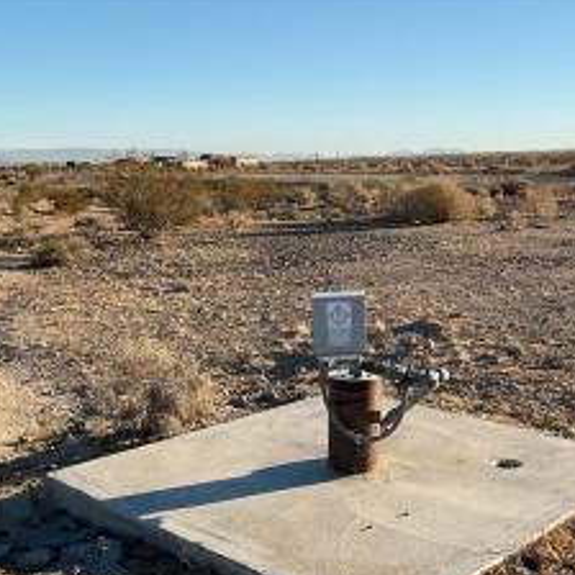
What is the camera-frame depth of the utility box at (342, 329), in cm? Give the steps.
Opposite edges: (338, 290), (338, 358)
Physical size across the line of sight ~ 28.5 cm
Size in the image = 358 - 290 = 68 px
Focal length ~ 860 px
Distance = focal length * physical size / size in the image = 860 * 28.5 / 68 = 360.4 cm
